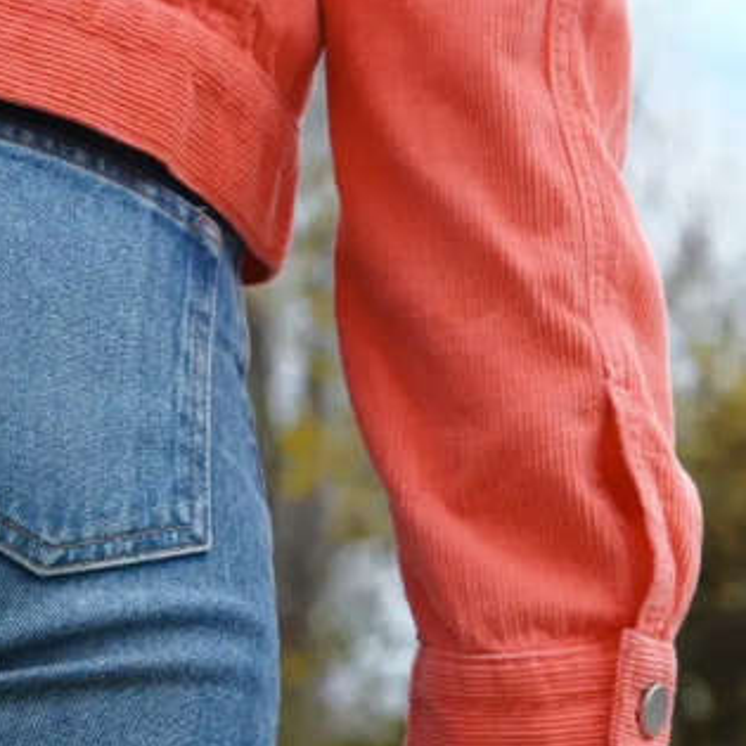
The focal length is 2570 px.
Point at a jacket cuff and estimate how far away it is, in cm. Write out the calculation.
Position in the image: (541, 718)
Edge pixels: (408, 732), (671, 702)
Size in the image = √((671 - 408)² + (732 - 702)²) = 265 px
Real size ≈ 10.4 cm
Depth = focal length × real size / size in the image = 2570 × 10.4 / 265 = 100.9 cm
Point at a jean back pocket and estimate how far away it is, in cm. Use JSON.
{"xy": [29, 337], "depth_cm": 92.1}
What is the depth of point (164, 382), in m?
0.952
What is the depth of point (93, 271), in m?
0.940
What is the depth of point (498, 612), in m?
1.014
